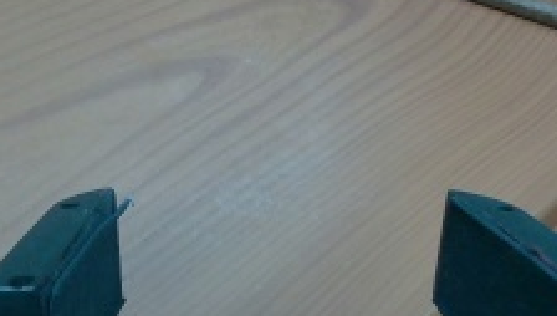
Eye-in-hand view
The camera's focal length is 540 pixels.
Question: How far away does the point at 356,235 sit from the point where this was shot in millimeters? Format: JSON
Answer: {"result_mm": 175}

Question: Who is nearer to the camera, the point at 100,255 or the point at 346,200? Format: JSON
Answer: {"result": "point at 100,255"}

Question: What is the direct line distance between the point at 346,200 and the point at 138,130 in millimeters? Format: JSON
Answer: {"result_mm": 75}

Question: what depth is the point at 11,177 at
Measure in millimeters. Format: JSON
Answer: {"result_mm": 165}

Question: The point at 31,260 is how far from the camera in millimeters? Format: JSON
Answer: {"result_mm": 71}

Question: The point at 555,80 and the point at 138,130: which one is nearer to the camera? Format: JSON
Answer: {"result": "point at 138,130"}

